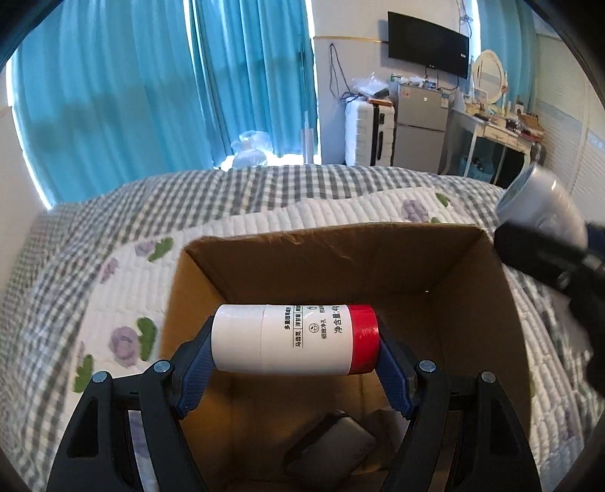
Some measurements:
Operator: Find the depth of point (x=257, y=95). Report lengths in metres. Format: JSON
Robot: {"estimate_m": 1.57}
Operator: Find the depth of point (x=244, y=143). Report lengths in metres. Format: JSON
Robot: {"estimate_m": 1.55}
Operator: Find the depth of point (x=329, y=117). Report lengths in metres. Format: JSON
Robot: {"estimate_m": 1.61}
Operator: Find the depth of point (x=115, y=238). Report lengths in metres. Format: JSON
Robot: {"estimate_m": 0.29}
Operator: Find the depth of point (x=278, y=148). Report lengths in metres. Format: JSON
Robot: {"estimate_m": 1.90}
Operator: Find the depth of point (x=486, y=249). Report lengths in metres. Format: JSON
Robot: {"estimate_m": 0.13}
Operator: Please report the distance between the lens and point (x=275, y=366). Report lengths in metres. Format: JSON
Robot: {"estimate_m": 0.09}
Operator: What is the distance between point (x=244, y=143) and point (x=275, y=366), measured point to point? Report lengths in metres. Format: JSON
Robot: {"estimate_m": 1.75}
